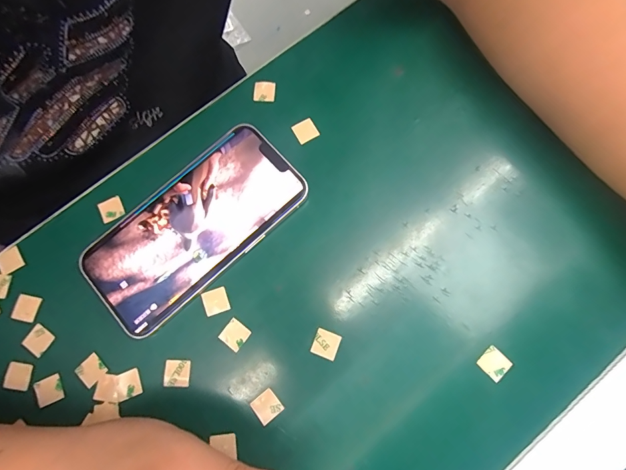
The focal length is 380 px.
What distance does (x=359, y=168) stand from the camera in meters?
0.263

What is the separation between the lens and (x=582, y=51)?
0.692 feet

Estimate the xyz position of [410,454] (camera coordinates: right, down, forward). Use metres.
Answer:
(0.055, 0.124, 0.223)

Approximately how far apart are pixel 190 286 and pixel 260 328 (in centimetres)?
5.2

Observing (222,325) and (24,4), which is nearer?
(24,4)

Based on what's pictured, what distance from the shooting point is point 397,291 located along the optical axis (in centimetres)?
24.5

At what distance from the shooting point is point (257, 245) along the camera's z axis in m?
0.247

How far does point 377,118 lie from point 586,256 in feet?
0.535

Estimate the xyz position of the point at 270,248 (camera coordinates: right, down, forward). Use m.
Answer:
(-0.028, 0.009, 0.247)

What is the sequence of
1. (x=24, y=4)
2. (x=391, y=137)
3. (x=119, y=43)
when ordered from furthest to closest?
(x=391, y=137) > (x=119, y=43) > (x=24, y=4)

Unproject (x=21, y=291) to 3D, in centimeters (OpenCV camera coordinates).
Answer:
(-19.1, 3.7, 24.9)

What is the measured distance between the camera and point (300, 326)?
0.241m

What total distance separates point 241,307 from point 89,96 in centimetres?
17.6

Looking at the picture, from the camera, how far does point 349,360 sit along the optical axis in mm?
236

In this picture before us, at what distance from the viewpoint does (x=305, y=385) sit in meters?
0.232

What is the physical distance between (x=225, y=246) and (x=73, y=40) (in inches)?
5.77

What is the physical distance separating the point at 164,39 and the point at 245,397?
23.5 cm

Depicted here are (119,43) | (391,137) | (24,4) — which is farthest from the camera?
(391,137)

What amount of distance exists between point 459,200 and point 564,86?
0.290 feet

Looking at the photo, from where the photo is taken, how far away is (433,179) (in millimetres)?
261

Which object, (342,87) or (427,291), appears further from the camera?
(342,87)

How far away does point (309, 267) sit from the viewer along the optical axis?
24.7 centimetres
